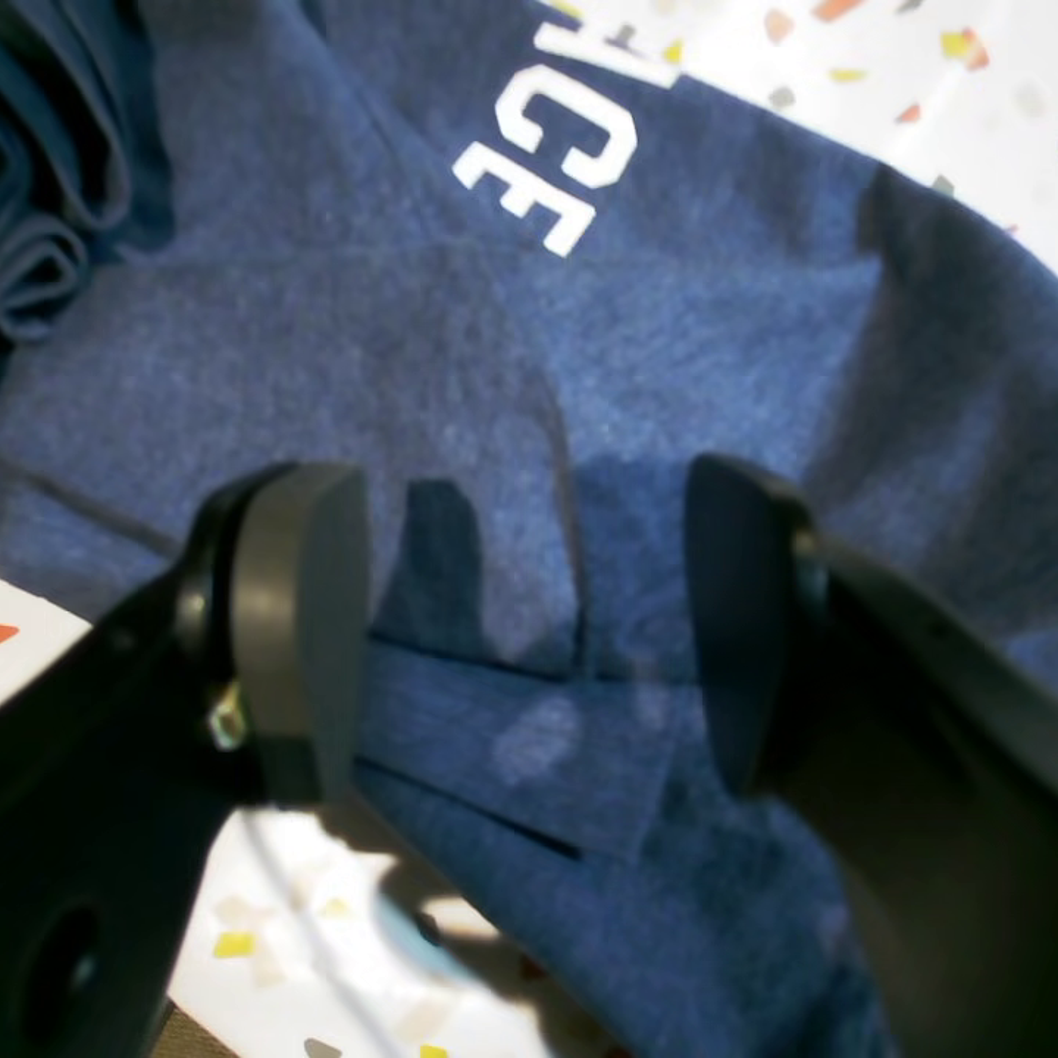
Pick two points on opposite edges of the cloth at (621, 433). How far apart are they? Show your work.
Actual size ≈ 18.6 cm
Edge pixels: (376, 803), (817, 140)
Size in the image = √((817 - 376)² + (803 - 140)²) = 796 px
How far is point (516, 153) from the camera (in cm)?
19.9
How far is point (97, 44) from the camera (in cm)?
18.4
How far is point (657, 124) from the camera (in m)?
0.199
